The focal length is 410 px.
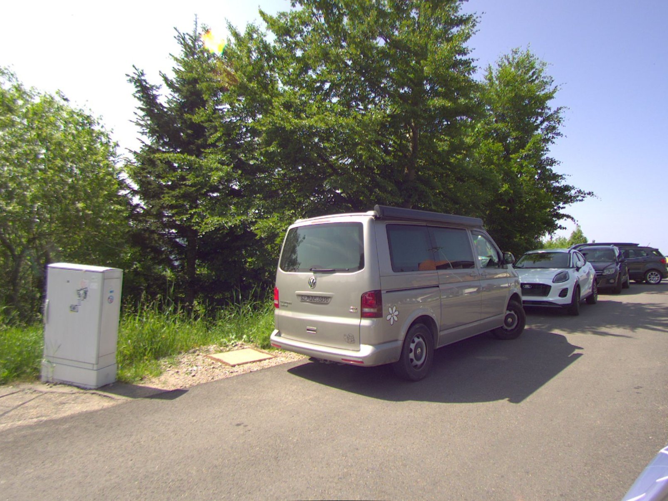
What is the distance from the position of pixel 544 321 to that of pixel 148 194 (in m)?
10.8

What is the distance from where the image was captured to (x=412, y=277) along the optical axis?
15.9 feet

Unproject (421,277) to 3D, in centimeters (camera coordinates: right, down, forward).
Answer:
(103, 31, 489)

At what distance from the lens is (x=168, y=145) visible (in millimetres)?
11611

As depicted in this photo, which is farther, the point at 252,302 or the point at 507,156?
the point at 507,156

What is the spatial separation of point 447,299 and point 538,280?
207 inches

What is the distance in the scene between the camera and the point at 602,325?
806 cm

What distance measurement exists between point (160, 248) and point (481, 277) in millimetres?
10354

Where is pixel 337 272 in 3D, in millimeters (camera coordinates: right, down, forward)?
(44, 240, 4670)

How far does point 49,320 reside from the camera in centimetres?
486

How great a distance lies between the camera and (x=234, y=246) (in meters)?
12.3

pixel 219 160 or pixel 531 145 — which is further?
pixel 531 145

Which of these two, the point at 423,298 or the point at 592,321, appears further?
the point at 592,321

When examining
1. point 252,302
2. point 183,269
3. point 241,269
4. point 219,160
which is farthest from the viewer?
point 183,269

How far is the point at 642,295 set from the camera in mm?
12844

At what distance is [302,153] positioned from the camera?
9.41m

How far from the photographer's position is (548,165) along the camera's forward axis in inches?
689

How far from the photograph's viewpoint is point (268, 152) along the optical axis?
10.2 m

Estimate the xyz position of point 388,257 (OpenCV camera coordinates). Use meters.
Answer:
(0.61, 0.08, 4.57)

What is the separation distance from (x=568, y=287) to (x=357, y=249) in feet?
22.9

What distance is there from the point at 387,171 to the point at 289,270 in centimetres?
677

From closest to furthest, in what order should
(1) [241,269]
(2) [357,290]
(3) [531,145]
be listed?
(2) [357,290] → (1) [241,269] → (3) [531,145]

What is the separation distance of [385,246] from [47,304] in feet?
12.7
